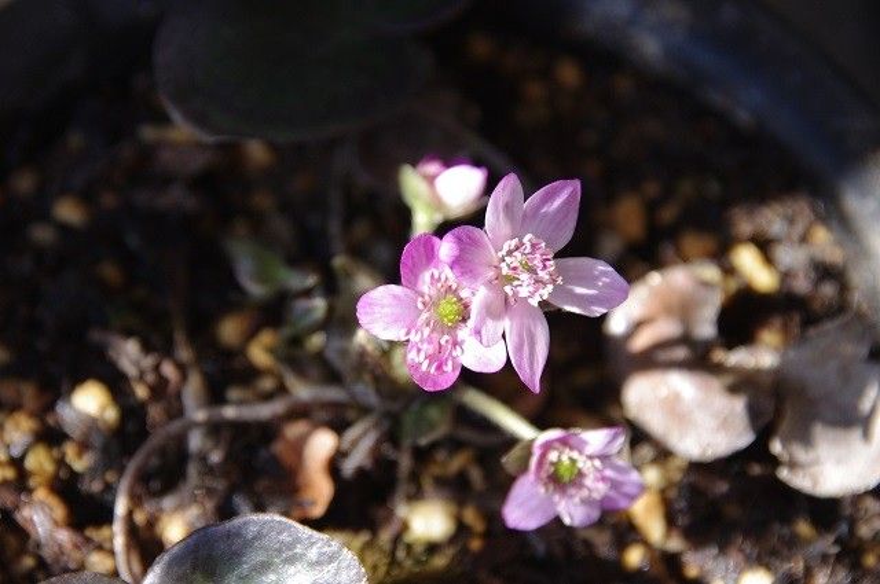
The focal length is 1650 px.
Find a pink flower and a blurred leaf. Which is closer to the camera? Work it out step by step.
Pink flower: at (528, 271), depth ~ 12.4 cm
Blurred leaf: at (266, 270), depth ~ 14.7 cm
Depths: 12.4 < 14.7
Closer: pink flower
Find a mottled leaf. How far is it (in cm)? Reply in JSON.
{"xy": [686, 366], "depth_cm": 14.6}
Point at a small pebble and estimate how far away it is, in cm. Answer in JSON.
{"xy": [649, 517], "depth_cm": 14.8}
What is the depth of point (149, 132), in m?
0.159
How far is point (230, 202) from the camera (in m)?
0.159
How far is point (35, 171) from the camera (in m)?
0.156
